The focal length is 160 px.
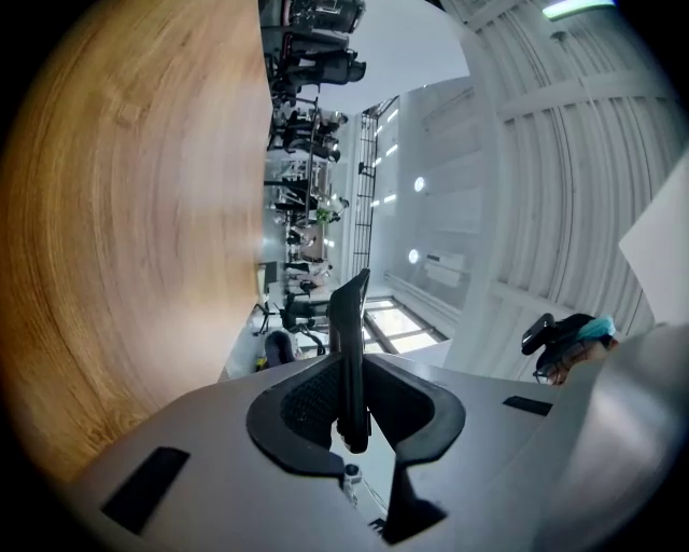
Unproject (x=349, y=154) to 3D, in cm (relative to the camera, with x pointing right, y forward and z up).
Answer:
(-0.3, 495.3, 415.2)

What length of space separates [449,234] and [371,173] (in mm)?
3575

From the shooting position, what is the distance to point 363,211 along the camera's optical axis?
5.778 m

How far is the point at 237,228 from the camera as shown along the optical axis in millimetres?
452

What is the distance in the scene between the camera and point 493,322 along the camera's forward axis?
1452 mm

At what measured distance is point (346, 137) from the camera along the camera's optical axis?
15.401 feet

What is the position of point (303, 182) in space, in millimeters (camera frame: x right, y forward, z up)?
(-441, 1406, 867)

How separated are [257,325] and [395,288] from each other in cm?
503.0

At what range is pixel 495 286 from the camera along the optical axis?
136.8 centimetres

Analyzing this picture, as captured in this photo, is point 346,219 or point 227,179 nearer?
point 227,179

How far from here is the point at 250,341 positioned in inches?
72.79

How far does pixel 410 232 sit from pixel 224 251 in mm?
5971

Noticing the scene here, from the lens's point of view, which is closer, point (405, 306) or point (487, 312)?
point (487, 312)

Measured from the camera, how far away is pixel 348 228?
575.4 centimetres

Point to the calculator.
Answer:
(347, 357)

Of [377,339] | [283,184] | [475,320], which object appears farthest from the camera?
[377,339]

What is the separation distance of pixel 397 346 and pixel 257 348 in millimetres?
3201

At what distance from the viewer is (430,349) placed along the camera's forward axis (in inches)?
129.00
